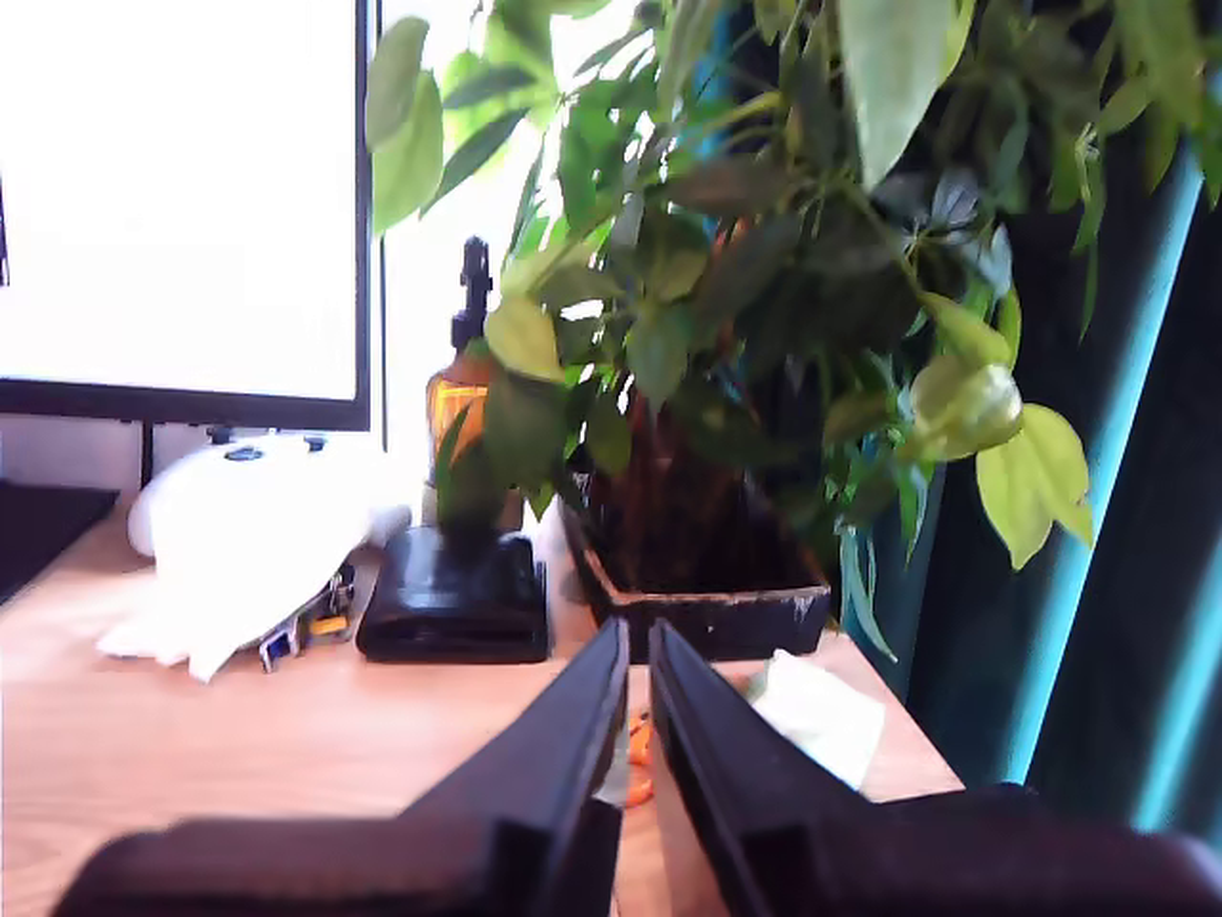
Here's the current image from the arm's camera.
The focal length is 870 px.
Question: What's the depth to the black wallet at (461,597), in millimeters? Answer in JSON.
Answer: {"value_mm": 442}

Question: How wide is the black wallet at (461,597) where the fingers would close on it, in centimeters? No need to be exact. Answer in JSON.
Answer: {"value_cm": 9}

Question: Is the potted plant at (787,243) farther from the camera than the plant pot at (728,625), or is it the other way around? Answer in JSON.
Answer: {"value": "plant pot"}

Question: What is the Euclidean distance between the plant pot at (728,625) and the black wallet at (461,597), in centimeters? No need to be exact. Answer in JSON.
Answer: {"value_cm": 14}

